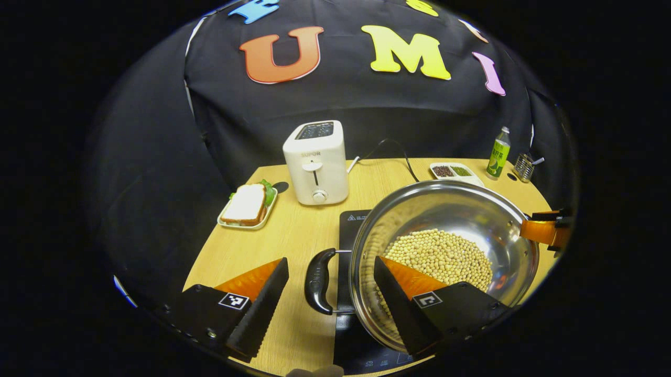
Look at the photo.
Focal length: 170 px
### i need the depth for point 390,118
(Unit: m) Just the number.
0.505

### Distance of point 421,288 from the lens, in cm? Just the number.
8.0

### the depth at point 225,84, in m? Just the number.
0.387

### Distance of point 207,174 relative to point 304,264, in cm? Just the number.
58.6

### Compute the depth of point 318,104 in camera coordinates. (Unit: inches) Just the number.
18.9

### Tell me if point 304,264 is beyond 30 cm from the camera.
Nope.

